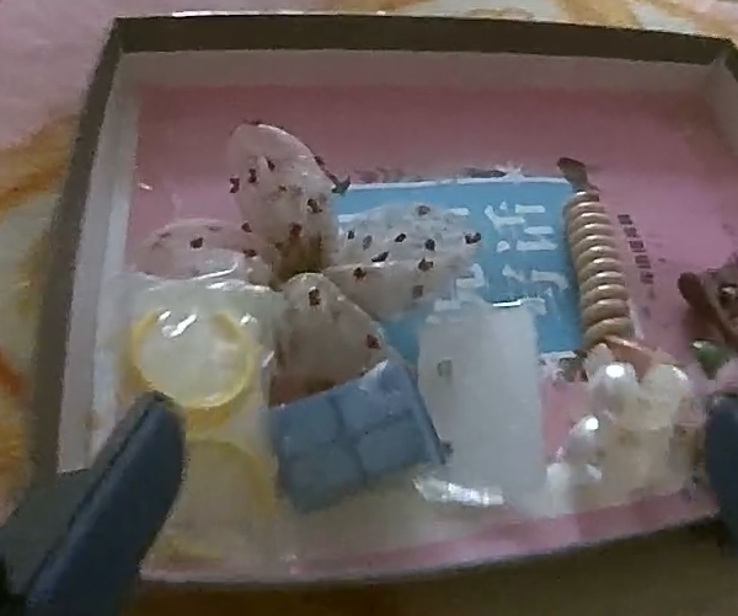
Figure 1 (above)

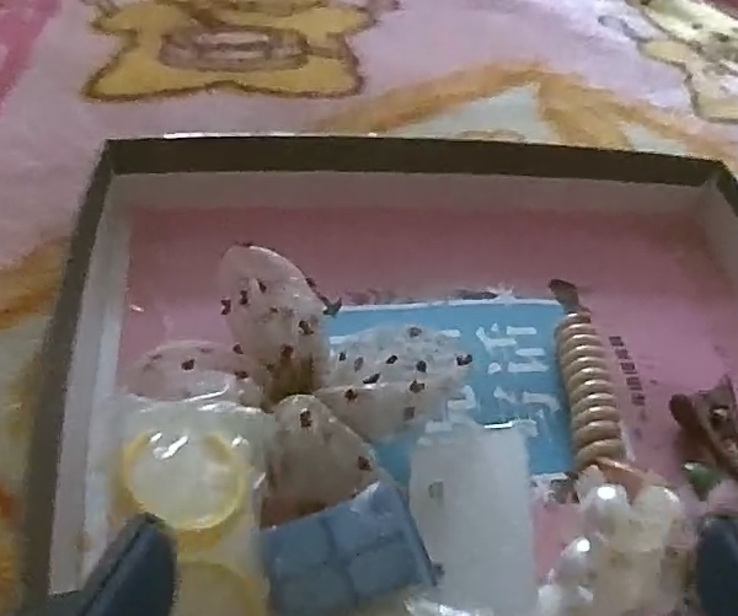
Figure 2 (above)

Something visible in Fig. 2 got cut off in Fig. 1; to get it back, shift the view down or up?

up

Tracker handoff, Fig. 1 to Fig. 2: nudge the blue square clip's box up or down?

down

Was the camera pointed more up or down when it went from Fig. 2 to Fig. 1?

down

